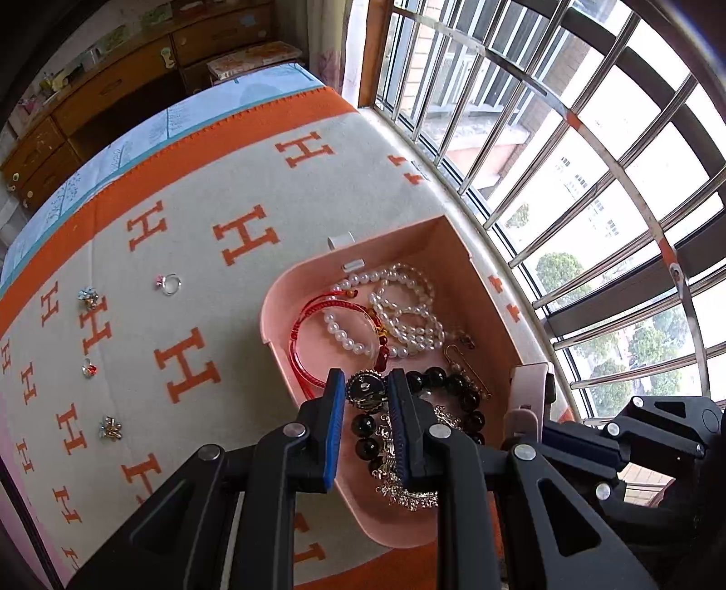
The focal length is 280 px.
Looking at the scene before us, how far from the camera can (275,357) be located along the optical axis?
134mm

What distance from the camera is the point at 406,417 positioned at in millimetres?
85

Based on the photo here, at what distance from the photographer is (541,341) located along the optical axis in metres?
0.588

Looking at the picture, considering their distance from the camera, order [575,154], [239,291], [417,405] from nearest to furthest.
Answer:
[417,405]
[239,291]
[575,154]

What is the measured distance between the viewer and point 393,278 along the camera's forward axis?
0.653ft

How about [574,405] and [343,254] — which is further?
[574,405]

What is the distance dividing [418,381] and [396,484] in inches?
2.62

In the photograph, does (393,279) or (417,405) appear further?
(393,279)

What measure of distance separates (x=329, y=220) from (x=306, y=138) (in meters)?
0.113

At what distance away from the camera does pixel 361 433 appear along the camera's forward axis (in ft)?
0.526

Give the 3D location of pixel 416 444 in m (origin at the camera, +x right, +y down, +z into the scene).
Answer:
(0.016, 0.040, 0.073)

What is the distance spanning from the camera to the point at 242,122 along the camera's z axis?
0.252 m

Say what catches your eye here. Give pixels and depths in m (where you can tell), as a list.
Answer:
- pink jewelry tray (458,254): 0.173 m
- red cord bracelet (313,318)
- ring (170,284)
- barred window (590,182)

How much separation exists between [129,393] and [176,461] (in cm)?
6.7

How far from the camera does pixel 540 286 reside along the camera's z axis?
590 mm

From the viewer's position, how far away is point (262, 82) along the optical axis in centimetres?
28.8

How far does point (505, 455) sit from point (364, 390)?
0.246ft

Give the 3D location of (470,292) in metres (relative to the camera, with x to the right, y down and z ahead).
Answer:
(0.072, -0.010, 0.176)
